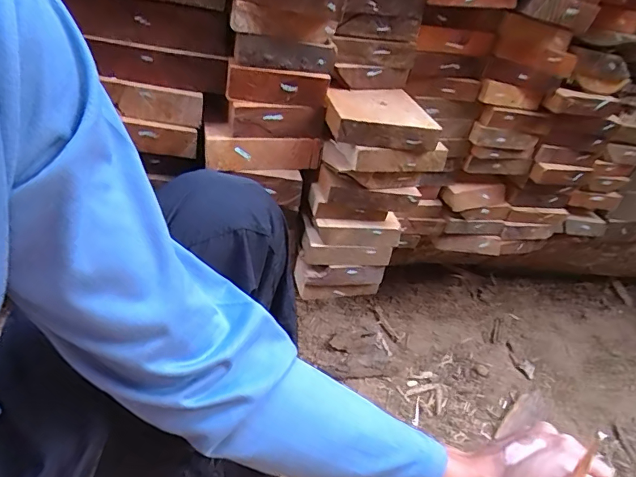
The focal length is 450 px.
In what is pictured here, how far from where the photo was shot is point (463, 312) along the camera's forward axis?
101.5 cm

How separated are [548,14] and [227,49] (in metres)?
0.428

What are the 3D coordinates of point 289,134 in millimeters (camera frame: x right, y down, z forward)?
(-36, -134, 576)

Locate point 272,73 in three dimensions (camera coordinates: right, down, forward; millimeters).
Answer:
(-53, -194, 526)

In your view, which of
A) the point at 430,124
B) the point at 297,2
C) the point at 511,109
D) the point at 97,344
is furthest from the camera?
the point at 511,109

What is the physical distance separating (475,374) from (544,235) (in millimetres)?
306

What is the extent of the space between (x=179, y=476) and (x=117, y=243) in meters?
0.375

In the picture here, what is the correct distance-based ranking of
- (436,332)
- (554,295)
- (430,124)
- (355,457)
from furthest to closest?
(554,295) > (436,332) > (430,124) > (355,457)

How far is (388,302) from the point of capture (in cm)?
99.9

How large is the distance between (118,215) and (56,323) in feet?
0.251

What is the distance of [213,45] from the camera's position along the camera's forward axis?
0.512 meters

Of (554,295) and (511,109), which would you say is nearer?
(511,109)

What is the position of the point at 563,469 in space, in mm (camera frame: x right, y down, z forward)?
(191, 180, 349)

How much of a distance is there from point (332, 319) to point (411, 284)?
252 millimetres

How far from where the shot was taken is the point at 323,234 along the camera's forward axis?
0.610 metres

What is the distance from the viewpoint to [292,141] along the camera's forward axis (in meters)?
0.576

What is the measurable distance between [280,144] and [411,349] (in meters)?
0.536

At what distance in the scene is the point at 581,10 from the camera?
1.954 ft

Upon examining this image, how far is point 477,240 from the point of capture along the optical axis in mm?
824

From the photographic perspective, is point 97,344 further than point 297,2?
No

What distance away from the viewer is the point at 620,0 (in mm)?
679

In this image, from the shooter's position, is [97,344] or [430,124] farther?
[430,124]

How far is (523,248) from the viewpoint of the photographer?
2.848 ft
